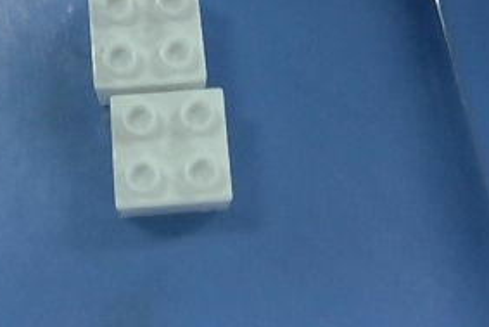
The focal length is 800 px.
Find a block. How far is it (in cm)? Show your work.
Location: (170, 149)
Endpoints: (166, 91), (174, 212)
Apparent size = √((174 − 166)² + (212 − 91)²) = 121 px
Real size ≈ 3.4 cm
Distance = focal length × real size / apparent size = 800 × 3.4 / 121 = 22.5 cm
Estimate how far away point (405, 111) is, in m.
0.245
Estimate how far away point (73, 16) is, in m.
0.253
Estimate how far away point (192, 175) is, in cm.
22.0
